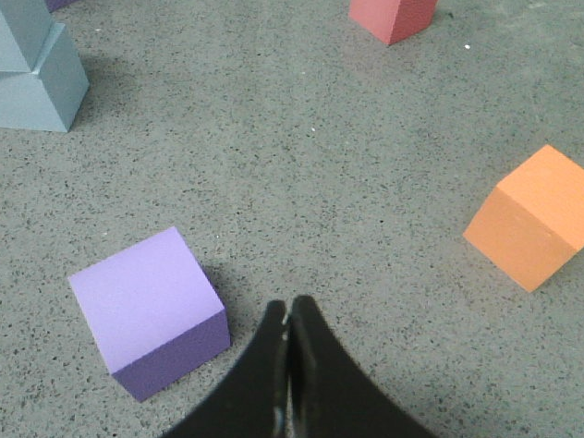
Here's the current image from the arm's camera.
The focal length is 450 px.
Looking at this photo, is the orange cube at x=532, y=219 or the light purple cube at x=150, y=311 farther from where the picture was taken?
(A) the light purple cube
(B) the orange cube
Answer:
(B) the orange cube
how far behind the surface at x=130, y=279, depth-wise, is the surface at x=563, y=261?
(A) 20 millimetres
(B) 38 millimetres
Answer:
(B) 38 millimetres
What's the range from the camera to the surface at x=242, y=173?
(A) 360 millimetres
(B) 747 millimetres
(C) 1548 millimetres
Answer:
(A) 360 millimetres
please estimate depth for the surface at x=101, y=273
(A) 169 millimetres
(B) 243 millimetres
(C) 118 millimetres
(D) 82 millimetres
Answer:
(B) 243 millimetres
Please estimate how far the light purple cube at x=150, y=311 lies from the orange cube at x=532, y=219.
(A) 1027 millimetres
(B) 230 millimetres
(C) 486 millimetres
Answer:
(B) 230 millimetres
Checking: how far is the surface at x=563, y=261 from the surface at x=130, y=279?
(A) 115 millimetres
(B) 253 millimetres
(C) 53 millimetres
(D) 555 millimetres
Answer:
(B) 253 millimetres
